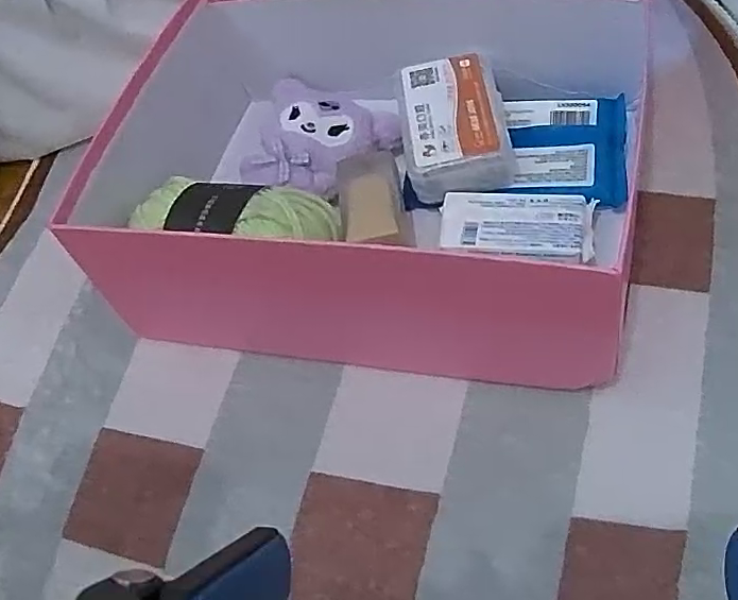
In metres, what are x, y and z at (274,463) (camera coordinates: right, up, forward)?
(-0.049, -0.082, 0.398)

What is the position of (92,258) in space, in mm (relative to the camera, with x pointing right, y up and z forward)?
(-140, 22, 387)

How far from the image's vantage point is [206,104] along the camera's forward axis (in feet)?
1.63

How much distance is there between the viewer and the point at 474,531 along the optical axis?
356 millimetres

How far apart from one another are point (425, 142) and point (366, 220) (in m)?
0.05

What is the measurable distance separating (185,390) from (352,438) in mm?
104

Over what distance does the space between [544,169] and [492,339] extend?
133mm

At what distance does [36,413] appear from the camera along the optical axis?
1.483 ft

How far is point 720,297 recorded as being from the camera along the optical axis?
0.39 m

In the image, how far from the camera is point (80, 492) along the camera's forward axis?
414 millimetres

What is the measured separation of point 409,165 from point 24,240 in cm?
29.4

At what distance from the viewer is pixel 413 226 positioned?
45.1cm

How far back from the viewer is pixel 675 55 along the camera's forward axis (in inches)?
16.78

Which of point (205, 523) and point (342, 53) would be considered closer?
point (205, 523)

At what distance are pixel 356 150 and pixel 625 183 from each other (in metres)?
0.16

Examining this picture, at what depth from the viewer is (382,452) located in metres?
0.39

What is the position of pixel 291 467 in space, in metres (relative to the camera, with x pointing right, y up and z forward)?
(-0.040, -0.083, 0.394)

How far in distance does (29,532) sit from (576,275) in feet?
1.07

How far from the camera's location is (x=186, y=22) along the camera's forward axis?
46.7 cm

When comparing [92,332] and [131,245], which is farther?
[92,332]

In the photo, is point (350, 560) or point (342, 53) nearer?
point (350, 560)
